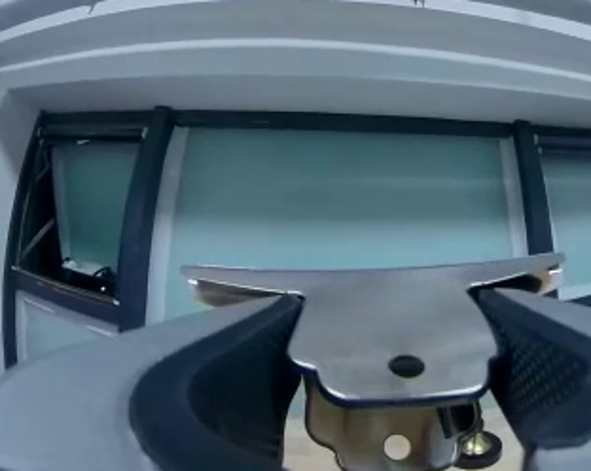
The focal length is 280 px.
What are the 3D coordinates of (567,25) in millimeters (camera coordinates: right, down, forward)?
(1000, -768, 553)

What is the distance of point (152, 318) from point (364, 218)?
3.273ft

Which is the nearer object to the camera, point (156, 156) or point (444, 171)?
point (444, 171)

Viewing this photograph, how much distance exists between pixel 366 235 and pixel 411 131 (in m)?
0.49

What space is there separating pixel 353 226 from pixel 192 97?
0.85m

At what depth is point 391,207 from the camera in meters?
1.13

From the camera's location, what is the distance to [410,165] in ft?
3.68

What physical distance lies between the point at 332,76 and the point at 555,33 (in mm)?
908

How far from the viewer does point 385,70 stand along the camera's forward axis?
815 mm

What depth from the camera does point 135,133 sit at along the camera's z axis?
4.207ft

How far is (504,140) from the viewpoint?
1030 millimetres

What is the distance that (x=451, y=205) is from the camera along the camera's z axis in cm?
107.8

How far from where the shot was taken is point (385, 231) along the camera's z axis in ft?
3.70

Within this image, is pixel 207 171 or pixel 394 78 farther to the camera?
pixel 207 171

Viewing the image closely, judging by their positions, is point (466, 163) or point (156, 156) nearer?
point (466, 163)

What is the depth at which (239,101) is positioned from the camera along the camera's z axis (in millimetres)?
1109

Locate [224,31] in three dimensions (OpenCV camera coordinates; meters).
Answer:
(-0.317, -0.738, 0.933)

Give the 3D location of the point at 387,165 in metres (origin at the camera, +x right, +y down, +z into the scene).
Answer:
(0.381, -0.291, 1.141)

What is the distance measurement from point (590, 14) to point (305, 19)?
3.455 feet

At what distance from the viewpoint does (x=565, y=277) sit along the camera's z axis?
943 millimetres

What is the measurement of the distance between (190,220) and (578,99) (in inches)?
67.58
